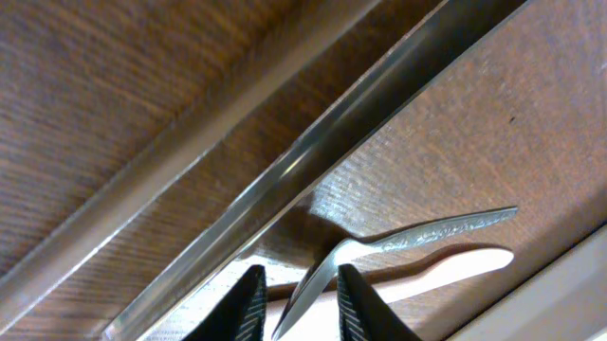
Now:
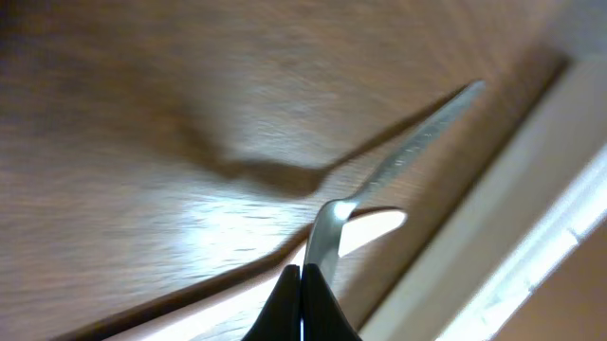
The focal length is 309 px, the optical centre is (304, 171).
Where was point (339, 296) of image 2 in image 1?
[427, 320]
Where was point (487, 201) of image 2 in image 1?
[587, 266]
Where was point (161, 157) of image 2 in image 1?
[407, 172]
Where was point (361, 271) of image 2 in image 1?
[454, 301]
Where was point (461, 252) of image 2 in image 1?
[550, 308]
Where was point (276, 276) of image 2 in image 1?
[408, 286]
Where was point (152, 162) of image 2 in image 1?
[401, 175]
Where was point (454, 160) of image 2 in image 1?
[570, 220]
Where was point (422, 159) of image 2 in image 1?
[548, 214]
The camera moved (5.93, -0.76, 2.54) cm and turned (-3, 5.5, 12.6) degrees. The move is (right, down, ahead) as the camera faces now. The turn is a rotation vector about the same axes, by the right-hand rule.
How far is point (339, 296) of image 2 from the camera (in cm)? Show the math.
In image 1: (427, 320)
Lens distortion: small
Corrected for the turn = (427, 320) rotated by (3, -5.5, -12.6) degrees = (418, 270)
Parallax in x = 418 - 339 = 79 px
Pixels from centre = 418 - 304 = 114 px
Depth = (focal length * move right - pixels from centre * move ahead) / parallax = (309 * 5.93 - 114 * 2.54) / 79 = (1832.37 - 289.56) / 79 = 1542.81 / 79 = 19.5 cm
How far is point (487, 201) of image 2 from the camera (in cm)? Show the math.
In image 1: (587, 266)
Lens distortion: small
Corrected for the turn = (587, 266) rotated by (3, -5.5, -12.6) degrees = (545, 187)
Parallax in x = 545 - 487 = 58 px
Pixels from centre = 545 - 304 = 241 px
Depth = (focal length * move right - pixels from centre * move ahead) / parallax = (309 * 5.93 - 241 * 2.54) / 58 = (1832.37 - 612.14) / 58 = 1220.23 / 58 = 21.0 cm
